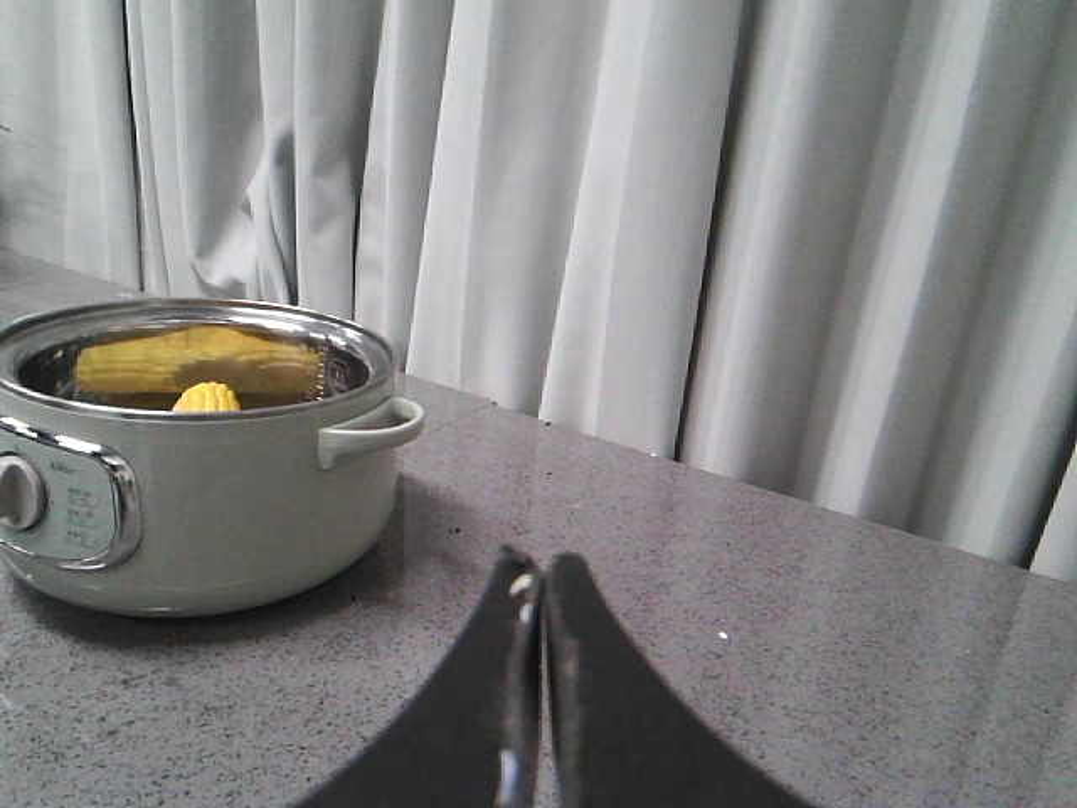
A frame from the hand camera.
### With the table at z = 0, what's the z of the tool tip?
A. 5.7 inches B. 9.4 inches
B

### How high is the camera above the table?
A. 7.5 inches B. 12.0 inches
B

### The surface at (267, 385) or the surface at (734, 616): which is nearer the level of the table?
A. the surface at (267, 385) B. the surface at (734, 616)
B

